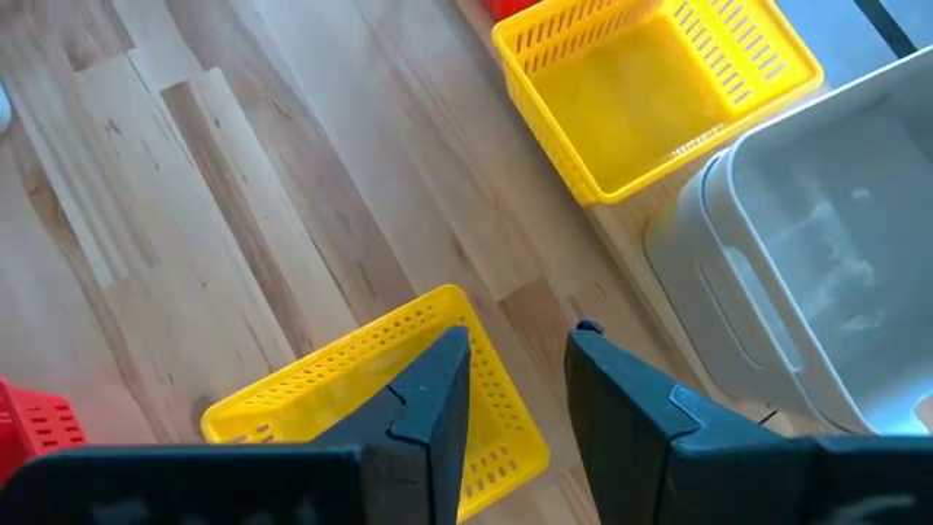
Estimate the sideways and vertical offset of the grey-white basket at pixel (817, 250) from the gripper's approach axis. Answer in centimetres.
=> Right 21.6 centimetres, down 4.5 centimetres
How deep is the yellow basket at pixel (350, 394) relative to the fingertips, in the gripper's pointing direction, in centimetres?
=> ~16.0 centimetres
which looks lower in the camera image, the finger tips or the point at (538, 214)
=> The finger tips
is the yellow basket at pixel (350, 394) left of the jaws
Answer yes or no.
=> Yes
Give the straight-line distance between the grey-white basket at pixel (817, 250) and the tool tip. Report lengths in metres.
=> ~0.299 metres
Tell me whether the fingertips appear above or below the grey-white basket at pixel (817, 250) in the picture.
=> Below
